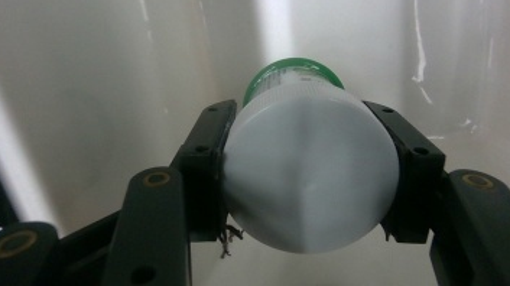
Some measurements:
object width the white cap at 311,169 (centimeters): 4.2
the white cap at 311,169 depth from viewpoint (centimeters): 7.6
